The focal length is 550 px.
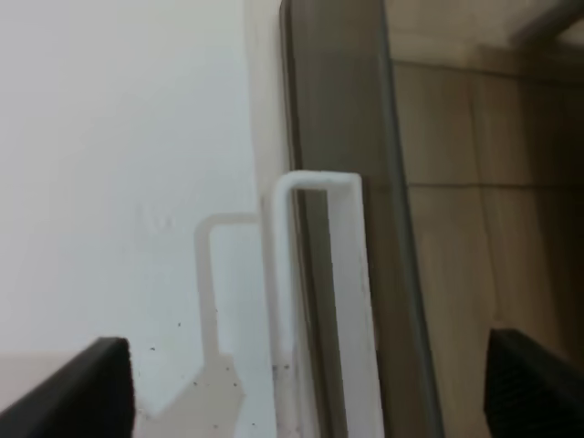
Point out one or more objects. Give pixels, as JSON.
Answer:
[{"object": "handle", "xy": [350, 275]}]

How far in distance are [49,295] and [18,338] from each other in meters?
0.021

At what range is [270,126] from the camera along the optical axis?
29.3cm

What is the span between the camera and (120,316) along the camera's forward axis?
0.804 feet

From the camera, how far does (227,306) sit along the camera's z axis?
264 mm

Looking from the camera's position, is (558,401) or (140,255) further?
(140,255)

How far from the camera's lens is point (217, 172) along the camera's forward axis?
0.908 ft

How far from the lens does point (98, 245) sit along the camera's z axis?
24.8 centimetres

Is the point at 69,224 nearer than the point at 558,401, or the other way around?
the point at 558,401

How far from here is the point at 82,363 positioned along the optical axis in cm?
10.2

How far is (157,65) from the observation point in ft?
0.907

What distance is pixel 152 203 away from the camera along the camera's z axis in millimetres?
261

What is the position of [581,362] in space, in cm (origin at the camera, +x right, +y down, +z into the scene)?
(16.8, 8.1, 32.0)

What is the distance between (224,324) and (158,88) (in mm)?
120

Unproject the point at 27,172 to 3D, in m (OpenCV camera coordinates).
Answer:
(-0.115, -0.022, 0.244)

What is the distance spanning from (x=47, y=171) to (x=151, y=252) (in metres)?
0.057
